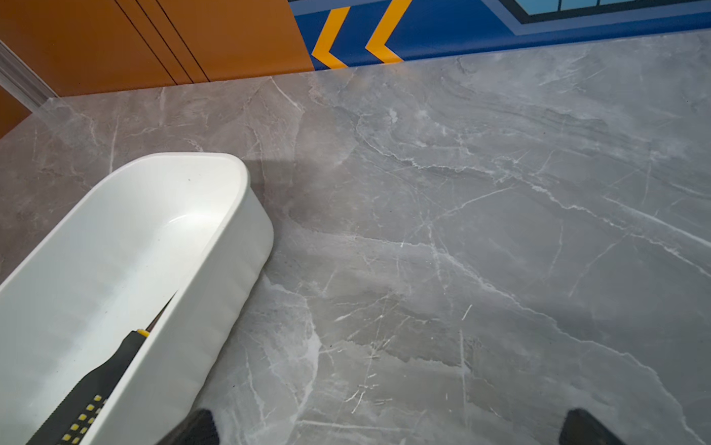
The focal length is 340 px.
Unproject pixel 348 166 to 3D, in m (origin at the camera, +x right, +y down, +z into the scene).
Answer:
(-0.005, -0.050, 0.336)

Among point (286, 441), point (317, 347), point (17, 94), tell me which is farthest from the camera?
point (17, 94)

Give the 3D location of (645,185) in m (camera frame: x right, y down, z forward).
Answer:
(0.207, -0.024, 0.220)

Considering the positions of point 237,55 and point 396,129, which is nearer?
point 396,129

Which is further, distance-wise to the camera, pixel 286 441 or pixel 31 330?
pixel 31 330

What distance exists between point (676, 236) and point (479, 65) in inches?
9.86

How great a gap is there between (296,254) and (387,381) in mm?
127

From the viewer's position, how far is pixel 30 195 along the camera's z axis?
0.507m

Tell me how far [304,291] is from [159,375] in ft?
0.324

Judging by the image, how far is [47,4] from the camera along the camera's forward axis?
1.969 ft

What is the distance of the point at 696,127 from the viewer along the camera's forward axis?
0.764 ft

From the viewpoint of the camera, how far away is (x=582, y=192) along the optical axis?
23.4cm

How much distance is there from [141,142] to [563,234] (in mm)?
524

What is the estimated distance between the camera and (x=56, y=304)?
0.295 m

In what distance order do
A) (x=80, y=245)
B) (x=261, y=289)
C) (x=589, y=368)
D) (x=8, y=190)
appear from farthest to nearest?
(x=8, y=190) → (x=80, y=245) → (x=261, y=289) → (x=589, y=368)

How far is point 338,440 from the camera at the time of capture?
19.5 cm

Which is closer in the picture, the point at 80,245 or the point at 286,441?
the point at 286,441

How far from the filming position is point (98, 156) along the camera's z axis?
20.26 inches

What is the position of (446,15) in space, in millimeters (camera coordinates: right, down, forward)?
(111, -230, 402)

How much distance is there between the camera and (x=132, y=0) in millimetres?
541

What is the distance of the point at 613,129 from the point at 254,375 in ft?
1.068

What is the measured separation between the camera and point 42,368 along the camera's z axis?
286mm

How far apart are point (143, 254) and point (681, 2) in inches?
22.65
